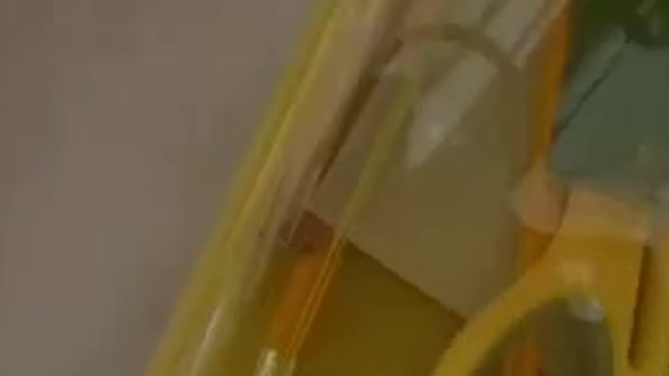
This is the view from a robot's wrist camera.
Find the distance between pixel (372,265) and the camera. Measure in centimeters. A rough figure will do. around 15 cm
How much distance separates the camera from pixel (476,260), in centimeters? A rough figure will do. around 15 cm
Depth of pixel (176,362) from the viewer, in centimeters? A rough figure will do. around 16 cm
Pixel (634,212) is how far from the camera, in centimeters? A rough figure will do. around 15 cm
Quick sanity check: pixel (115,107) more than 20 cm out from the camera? no
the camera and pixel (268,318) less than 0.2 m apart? yes
